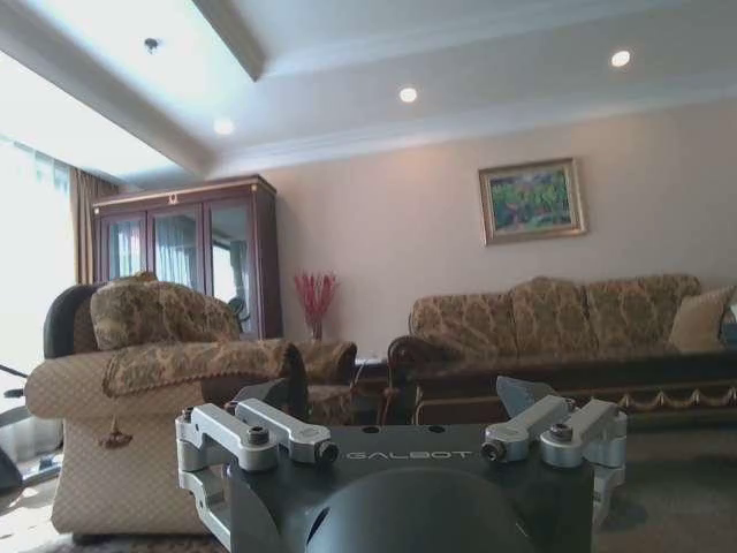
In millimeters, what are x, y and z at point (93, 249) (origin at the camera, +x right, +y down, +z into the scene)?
(-2324, -287, 3779)

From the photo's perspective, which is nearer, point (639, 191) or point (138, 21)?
point (138, 21)

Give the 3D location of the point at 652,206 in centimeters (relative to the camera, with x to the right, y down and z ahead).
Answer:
(216.0, -58.9, 344.8)

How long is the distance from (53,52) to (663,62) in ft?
13.24

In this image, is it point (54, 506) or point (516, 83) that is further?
point (516, 83)

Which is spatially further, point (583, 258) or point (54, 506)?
point (583, 258)

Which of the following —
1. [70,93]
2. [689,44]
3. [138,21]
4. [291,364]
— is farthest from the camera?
[689,44]

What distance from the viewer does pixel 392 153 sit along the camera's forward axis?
385.9cm

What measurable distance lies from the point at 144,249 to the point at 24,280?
2.727 ft

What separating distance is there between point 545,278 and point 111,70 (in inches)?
129.95

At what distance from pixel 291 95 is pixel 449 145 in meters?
1.35

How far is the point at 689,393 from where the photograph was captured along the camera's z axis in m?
1.46

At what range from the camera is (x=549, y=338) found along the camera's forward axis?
3.15 meters

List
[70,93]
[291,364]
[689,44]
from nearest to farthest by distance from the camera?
1. [291,364]
2. [70,93]
3. [689,44]

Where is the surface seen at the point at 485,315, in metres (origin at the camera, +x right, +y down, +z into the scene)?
(0.828, 0.228, 3.272)

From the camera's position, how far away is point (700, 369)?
4.771 ft

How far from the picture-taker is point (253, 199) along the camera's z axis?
140.00 inches

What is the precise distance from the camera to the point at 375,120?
12.413ft

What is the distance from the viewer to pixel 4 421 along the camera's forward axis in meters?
2.33

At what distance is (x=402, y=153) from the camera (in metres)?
3.85

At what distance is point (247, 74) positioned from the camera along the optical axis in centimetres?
293.6

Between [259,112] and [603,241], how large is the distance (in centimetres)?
283.3

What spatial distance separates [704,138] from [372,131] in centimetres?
258.4
